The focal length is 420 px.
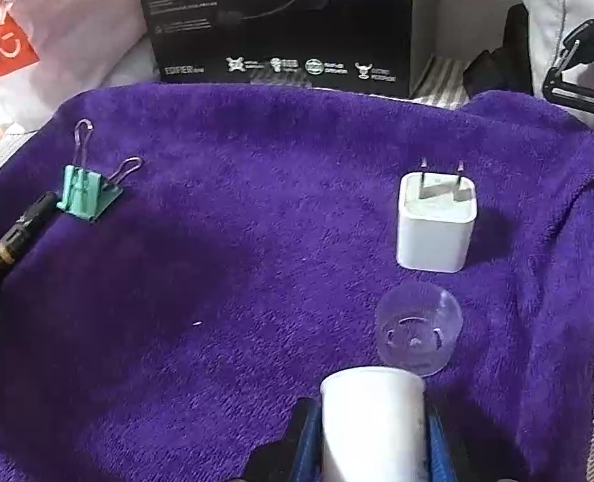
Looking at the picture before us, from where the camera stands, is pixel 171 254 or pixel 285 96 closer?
pixel 171 254

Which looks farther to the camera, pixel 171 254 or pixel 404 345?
pixel 171 254

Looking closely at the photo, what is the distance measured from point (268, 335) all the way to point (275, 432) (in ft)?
0.120

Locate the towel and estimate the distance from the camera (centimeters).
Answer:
(225,284), 16.7 centimeters

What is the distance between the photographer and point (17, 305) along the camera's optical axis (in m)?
0.184

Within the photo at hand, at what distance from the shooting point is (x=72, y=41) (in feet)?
0.894

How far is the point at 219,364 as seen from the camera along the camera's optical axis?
0.143 meters

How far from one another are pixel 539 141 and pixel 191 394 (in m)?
0.169

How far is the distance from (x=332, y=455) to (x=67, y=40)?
34.1 centimetres

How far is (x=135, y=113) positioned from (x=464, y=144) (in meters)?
0.202

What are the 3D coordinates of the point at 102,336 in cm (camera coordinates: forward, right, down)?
(16.0, -8.3, 3.7)

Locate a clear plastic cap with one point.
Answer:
(418, 331)

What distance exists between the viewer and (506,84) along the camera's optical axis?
0.781ft

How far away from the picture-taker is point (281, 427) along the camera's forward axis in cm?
12.3

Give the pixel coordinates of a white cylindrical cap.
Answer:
(372, 434)

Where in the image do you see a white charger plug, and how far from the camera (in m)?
(438, 229), 0.138 m

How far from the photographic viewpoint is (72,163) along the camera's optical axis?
0.856 ft

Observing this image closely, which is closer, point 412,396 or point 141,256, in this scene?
point 412,396

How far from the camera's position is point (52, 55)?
10.63 inches

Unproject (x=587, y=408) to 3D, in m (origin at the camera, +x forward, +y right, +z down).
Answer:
(0.079, 0.071, 0.040)

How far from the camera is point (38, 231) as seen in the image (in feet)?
0.719
